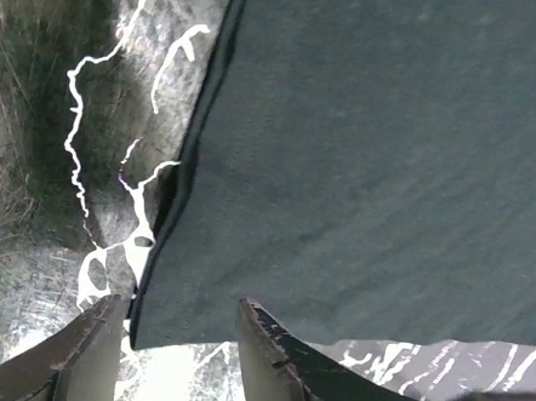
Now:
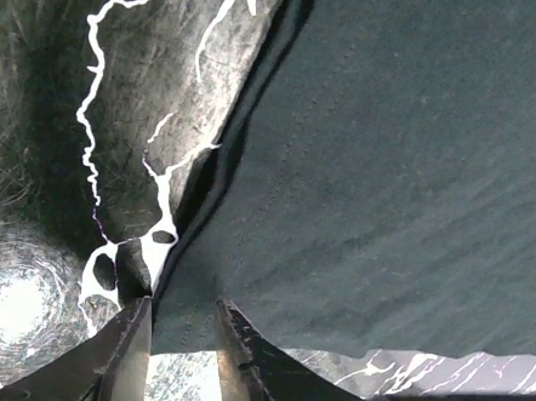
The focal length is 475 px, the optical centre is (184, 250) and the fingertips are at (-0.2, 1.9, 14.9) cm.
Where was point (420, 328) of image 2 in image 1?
[385, 317]
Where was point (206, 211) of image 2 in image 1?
[174, 215]
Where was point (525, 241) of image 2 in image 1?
[464, 230]
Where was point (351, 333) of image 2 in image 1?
[317, 321]
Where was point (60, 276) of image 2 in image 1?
[60, 279]
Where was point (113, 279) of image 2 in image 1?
[104, 280]
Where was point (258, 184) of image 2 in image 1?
[214, 190]
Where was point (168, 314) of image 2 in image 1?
[152, 309]
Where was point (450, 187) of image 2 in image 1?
[382, 185]
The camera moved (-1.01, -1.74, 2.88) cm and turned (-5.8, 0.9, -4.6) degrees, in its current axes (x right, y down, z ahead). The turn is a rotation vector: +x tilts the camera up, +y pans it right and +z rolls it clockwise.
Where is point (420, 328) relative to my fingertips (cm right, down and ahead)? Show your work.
Match in image 1: (385, 317)
Lens distortion: small
With the camera's turn undone = (385, 317) rotated by (5.8, -0.9, 4.6) degrees = (370, 284)
Parallax in x = 370 - 420 = -50 px
Pixels from centre = 370 - 184 = 186 px
Depth = (focal length × move right - pixels from centre × move ahead) / parallax = (475 × (-1.01) - 186 × 2.88) / (-50) = (-479.75 - 535.68) / (-50) = -1015.43 / (-50) = 20.3 cm
Right of the camera = (x - centre x) × depth / focal length = (420 - 184) × 20.3 / 475 = 10.1 cm
Down from the camera = (y - centre y) × depth / focal length = (328 - 250) × 20.3 / 475 = 3.3 cm
From the fingertips = (right, down, depth) - fingertips = (10.1, 3.3, 20.3) - (-0.2, 1.9, 14.9) = (10.3, 1.4, 5.4) cm
Between the fingers? no
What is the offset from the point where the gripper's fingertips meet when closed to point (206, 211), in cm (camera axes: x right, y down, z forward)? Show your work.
Match in image 1: (174, 215)
Lens distortion: small
With the camera's turn undone = (174, 215) rotated by (5.8, -0.9, 4.6) degrees = (171, 165)
Parallax in y = 165 - 211 = -46 px
Pixels from centre = 165 - 250 = -85 px
Depth = (focal length × move down - pixels from centre × move ahead) / parallax = (475 × (-1.74) - (-85) × 2.88) / (-46) = (-826.5 - (-244.8)) / (-46) = -581.7 / (-46) = 12.6 cm
Right of the camera = (x - centre x) × depth / focal length = (206 - 184) × 12.6 / 475 = 0.6 cm
Down from the camera = (y - centre y) × depth / focal length = (211 - 250) × 12.6 / 475 = -1.0 cm
From the fingertips = (right, down, depth) - fingertips = (0.6, -1.0, 12.6) - (-0.2, 1.9, 14.9) = (0.8, -2.9, -2.3) cm
Between the fingers? no
